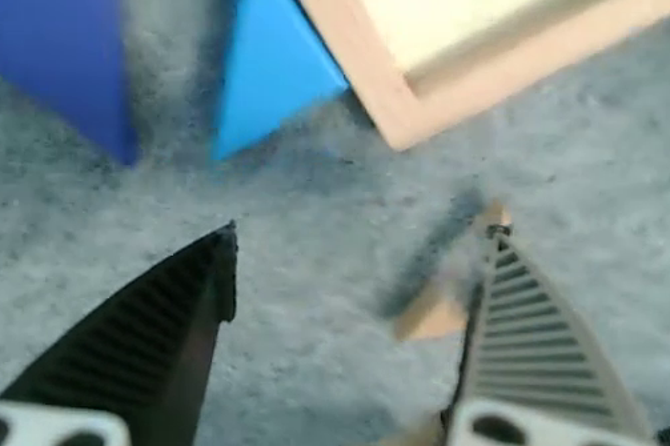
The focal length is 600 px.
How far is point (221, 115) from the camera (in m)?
0.125
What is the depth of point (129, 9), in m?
0.123
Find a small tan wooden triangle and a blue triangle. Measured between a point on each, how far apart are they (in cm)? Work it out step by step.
Small tan wooden triangle: at (434, 314), depth ≈ 15.5 cm
Blue triangle: at (37, 15), depth ≈ 11.4 cm
Difference in the image plane ≈ 11.1 cm
Depth difference = 15.5 - 11.4 = 4.1 cm
Total distance = √(difference in the image plane² + depth difference²) = √(11.1² + 4.1²) = 11.8 cm
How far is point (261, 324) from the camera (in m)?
0.169
